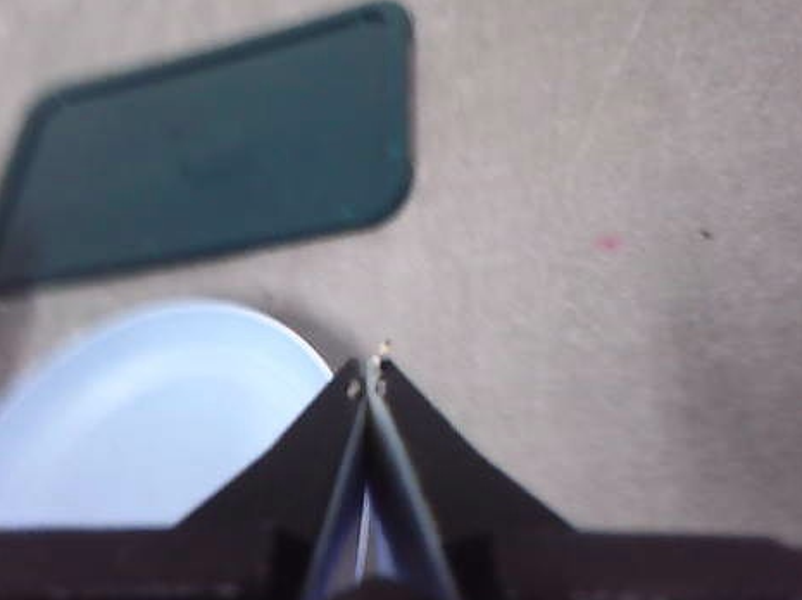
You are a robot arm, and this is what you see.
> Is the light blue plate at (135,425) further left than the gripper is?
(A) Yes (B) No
(A) Yes
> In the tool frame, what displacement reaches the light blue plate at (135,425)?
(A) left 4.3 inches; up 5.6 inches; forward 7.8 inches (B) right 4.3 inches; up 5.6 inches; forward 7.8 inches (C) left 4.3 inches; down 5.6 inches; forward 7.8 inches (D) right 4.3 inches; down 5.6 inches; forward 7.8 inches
(C) left 4.3 inches; down 5.6 inches; forward 7.8 inches
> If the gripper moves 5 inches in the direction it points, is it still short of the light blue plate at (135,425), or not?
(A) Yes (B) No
(A) Yes
